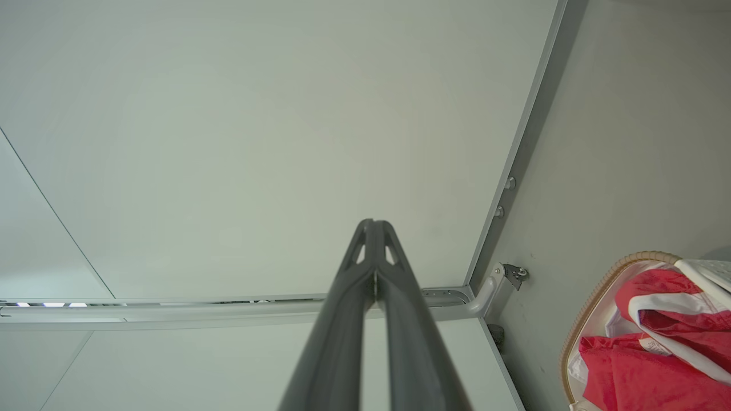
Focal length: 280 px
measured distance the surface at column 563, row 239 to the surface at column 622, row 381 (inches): 13.9
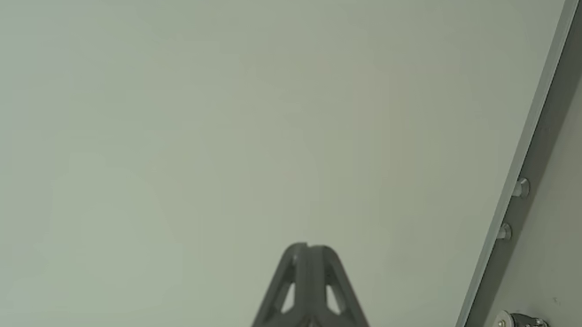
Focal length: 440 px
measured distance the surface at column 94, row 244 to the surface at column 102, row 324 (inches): 7.9
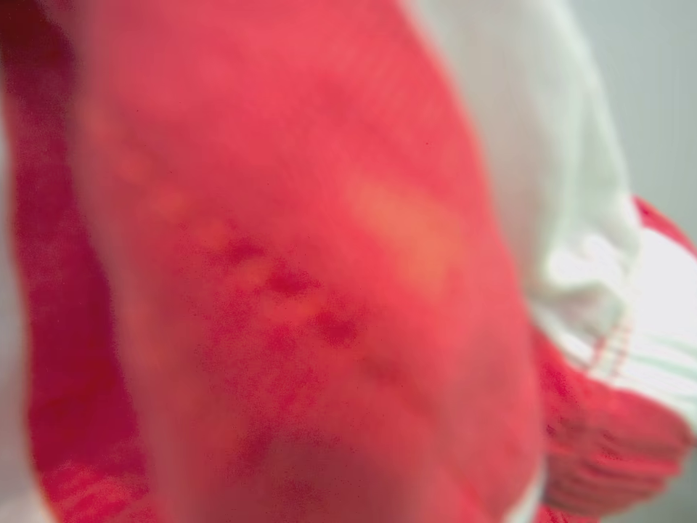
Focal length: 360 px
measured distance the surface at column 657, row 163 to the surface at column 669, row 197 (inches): 2.0
